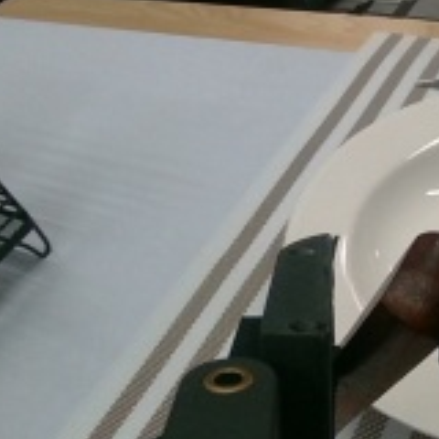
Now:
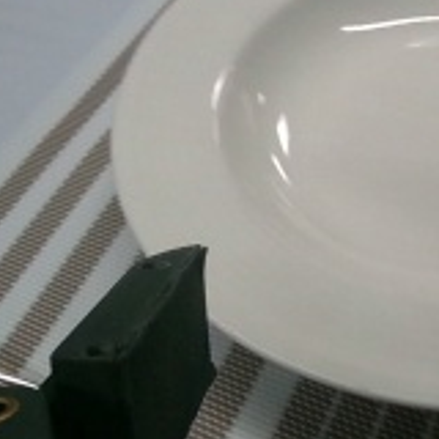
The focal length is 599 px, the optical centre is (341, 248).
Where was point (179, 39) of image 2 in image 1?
[320, 204]
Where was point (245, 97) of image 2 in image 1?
[364, 243]
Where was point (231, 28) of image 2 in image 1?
[354, 195]
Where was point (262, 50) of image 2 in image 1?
[374, 209]
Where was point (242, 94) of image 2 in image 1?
[363, 241]
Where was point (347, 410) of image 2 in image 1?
out of view
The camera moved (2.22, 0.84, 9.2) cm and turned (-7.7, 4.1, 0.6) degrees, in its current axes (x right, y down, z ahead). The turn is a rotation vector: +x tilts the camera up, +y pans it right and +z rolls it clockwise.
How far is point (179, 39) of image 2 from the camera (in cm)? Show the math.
Same point in image 1: (320, 204)
Lens distortion: small
With the camera's turn undone = (320, 204) rotated by (7.7, -4.1, -0.6) degrees = (275, 122)
Parallax in x = 275 - 179 = 96 px
Pixels from centre = 275 - 341 = -66 px
Depth = (focal length × move right - pixels from centre × move ahead) / parallax = (599 × 2.22 - (-66) × 9.2) / 96 = (1329.78 - (-607.2)) / 96 = 1936.98 / 96 = 20.2 cm
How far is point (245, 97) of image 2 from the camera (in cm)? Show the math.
Same point in image 1: (364, 243)
Lens distortion: small
With the camera's turn undone = (364, 243) rotated by (7.7, -4.1, -0.6) degrees = (321, 162)
Parallax in x = 321 - 245 = 76 px
Pixels from centre = 321 - 341 = -20 px
Depth = (focal length × move right - pixels from centre × move ahead) / parallax = (599 × 2.22 - (-20) × 9.2) / 76 = (1329.78 - (-184)) / 76 = 1513.78 / 76 = 19.9 cm
